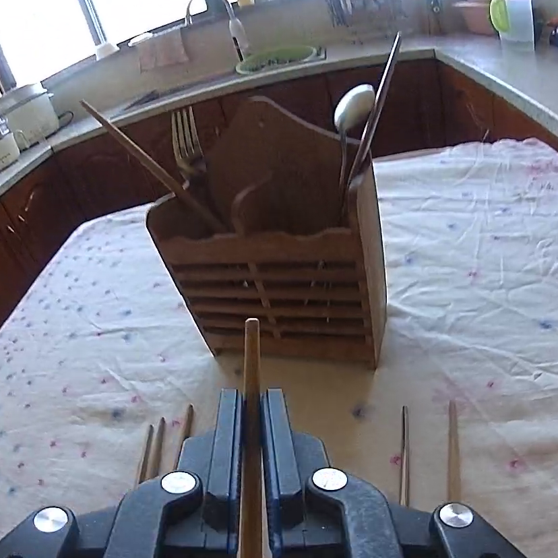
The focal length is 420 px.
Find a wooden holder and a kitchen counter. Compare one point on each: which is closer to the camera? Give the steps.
Wooden holder: at (278, 270), depth ≈ 26.5 cm
Kitchen counter: at (541, 75), depth ≈ 60.2 cm
Depths: 26.5 < 60.2
Closer to the camera: wooden holder
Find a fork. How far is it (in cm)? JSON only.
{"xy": [187, 142], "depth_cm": 30.6}
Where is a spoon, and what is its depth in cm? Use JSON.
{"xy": [352, 108], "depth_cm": 24.6}
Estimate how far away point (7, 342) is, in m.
0.472
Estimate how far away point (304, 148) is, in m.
0.268
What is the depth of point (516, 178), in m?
0.427
